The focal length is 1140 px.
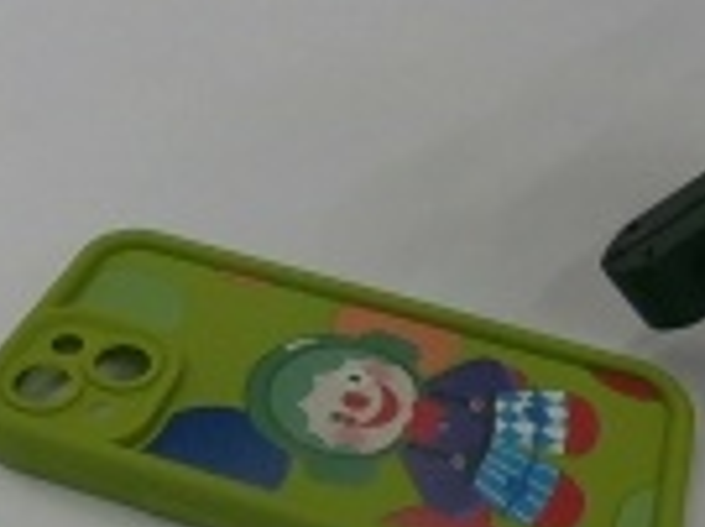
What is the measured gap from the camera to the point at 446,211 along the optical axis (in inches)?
13.28

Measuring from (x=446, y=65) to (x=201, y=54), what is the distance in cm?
8.7

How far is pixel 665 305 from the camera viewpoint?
0.27 m

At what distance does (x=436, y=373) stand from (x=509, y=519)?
1.75 inches

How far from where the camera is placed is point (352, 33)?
0.42 meters

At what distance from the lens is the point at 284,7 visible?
1.433 ft

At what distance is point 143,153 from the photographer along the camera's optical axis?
0.34 meters

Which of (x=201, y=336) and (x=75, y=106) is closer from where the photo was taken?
(x=201, y=336)

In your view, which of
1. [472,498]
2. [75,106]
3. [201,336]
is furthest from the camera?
[75,106]

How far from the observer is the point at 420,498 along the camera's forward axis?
232 mm

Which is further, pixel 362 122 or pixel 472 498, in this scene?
pixel 362 122

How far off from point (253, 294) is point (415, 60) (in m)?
0.17

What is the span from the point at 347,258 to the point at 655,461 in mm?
105

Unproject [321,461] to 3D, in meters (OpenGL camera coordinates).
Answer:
(-0.007, -0.042, -0.237)

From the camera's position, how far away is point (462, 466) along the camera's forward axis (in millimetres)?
241

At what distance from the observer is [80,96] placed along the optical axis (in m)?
0.37

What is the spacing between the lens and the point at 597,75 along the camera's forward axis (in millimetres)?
419

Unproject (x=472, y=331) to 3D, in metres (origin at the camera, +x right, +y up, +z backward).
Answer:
(0.029, -0.017, -0.275)

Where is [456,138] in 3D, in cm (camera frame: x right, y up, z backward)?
(3.3, 4.0, -37.3)

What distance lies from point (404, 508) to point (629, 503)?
1.90 inches

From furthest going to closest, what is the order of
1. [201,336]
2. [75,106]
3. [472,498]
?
[75,106]
[201,336]
[472,498]

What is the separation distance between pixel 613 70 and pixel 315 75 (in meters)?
0.11
